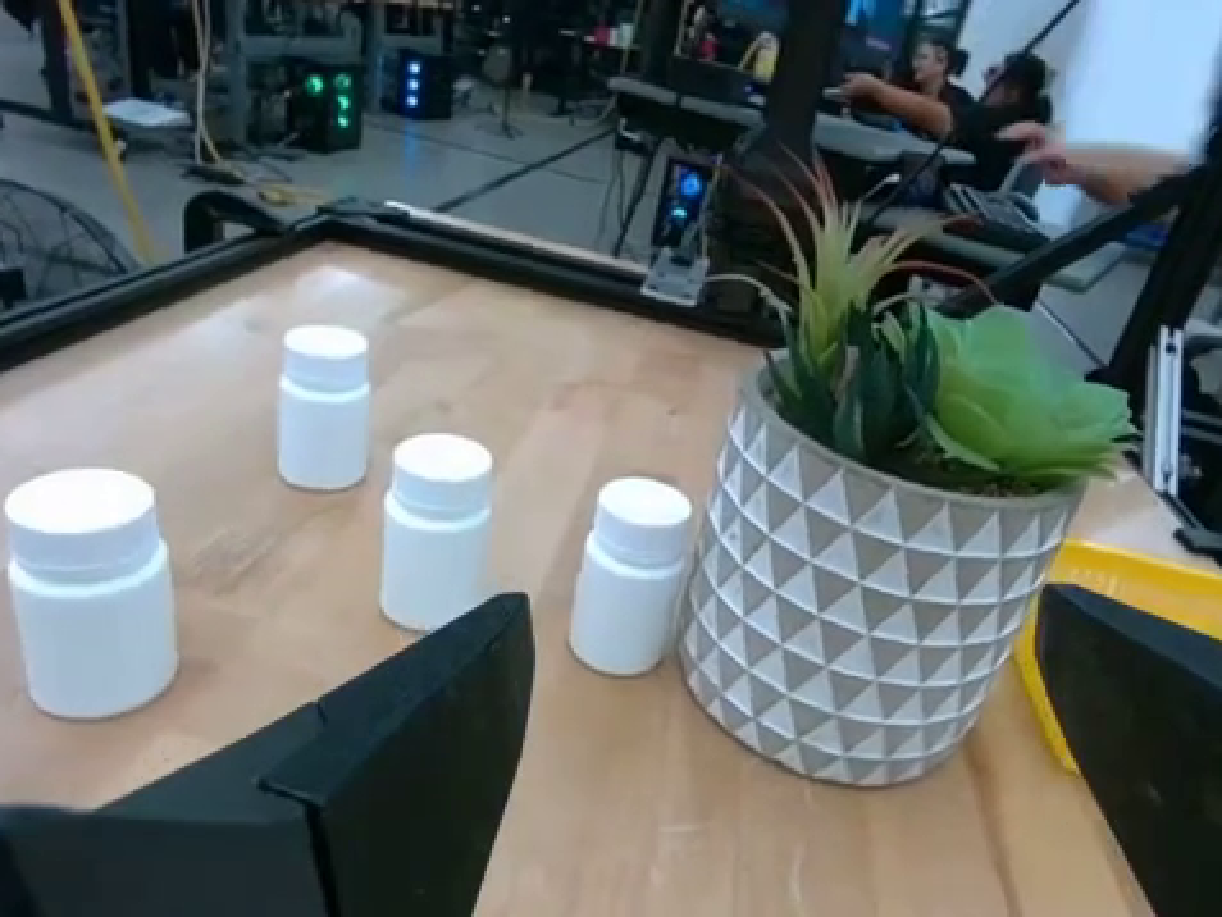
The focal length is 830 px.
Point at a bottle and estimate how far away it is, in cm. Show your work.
Location: (90, 577)
Endpoints: (76, 471), (106, 715)
Size in the image = √((106 − 76)² + (715 − 471)²) = 246 px
Real size ≈ 7.7 cm
Depth = focal length × real size / size in the image = 830 × 7.7 / 246 = 26.0 cm
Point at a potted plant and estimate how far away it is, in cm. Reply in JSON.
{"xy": [920, 444], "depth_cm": 26.0}
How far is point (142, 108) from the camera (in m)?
3.852
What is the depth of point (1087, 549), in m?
0.390
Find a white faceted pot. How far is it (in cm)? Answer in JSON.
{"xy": [869, 575], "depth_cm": 26.4}
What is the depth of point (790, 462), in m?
0.268
